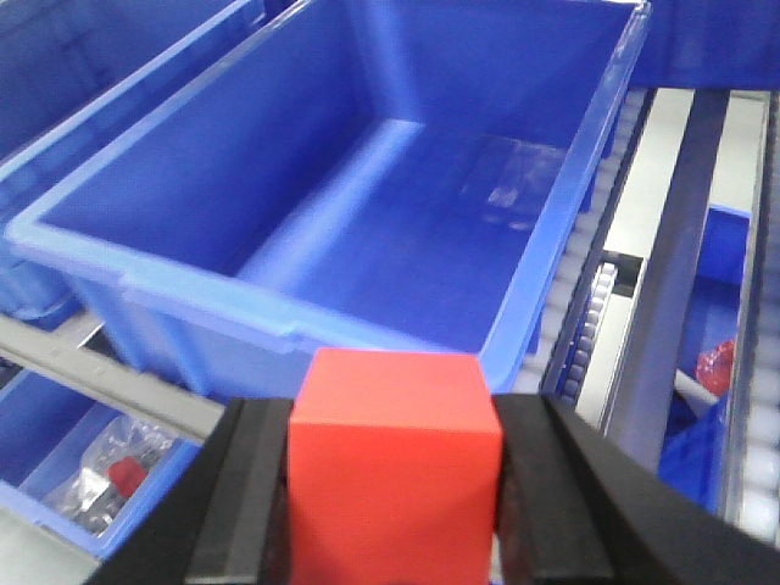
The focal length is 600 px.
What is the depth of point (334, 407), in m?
0.10
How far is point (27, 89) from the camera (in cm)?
77.6
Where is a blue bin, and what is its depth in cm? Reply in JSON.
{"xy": [369, 182], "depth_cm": 69.3}
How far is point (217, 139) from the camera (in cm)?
55.9
